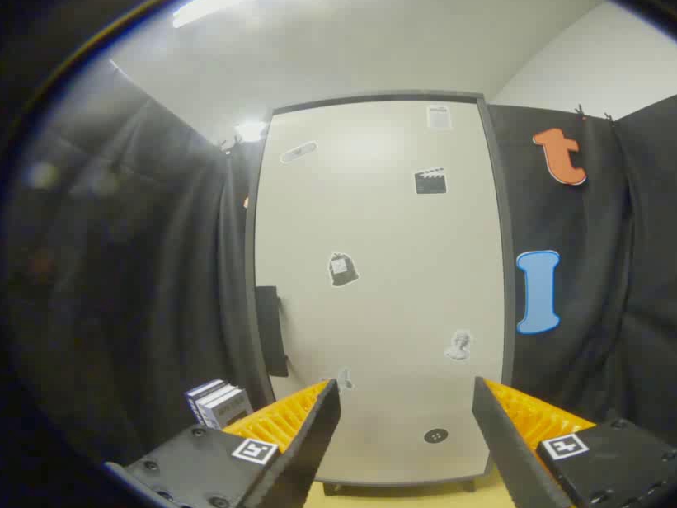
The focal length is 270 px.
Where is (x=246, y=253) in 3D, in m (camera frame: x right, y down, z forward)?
(-0.146, -0.003, 0.412)

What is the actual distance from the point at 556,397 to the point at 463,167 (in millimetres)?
1005

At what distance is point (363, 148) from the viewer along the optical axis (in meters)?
0.38

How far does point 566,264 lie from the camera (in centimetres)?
65.1

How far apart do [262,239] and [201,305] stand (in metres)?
0.70

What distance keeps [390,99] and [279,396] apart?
57.4cm

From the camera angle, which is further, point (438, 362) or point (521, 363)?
point (521, 363)

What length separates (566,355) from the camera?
0.61 meters

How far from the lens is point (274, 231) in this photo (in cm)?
40.1

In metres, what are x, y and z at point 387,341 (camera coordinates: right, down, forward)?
(0.063, 0.135, 0.341)

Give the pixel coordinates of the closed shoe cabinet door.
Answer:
[379, 298]

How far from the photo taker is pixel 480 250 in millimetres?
323

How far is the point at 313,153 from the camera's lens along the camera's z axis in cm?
39.8

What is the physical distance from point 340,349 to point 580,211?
0.89 m

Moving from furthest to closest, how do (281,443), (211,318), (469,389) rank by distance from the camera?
1. (211,318)
2. (469,389)
3. (281,443)

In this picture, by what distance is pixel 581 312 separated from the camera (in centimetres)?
60.1

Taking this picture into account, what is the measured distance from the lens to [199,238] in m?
0.96

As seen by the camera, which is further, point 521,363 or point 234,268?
point 234,268
